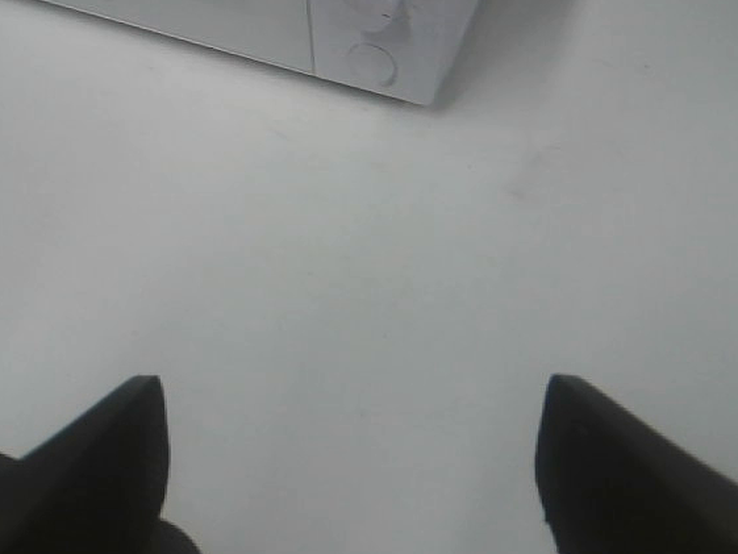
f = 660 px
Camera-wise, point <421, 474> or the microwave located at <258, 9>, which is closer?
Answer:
Point <421, 474>
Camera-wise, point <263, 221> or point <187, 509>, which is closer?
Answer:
Point <187, 509>
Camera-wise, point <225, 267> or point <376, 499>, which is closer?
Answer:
Point <376, 499>
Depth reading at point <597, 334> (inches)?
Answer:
About 16.2 inches
